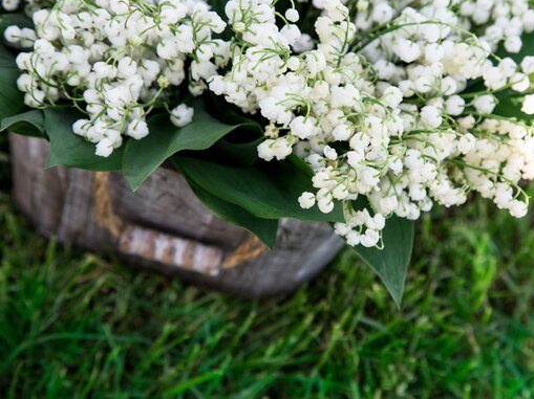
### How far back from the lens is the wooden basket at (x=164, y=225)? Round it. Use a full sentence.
Looking through the camera, the wooden basket at (x=164, y=225) is about 89 cm away.

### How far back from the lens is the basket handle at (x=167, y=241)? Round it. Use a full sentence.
Looking through the camera, the basket handle at (x=167, y=241) is about 89 cm away.

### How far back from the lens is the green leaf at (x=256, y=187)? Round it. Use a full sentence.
Looking through the camera, the green leaf at (x=256, y=187) is about 75 cm away.

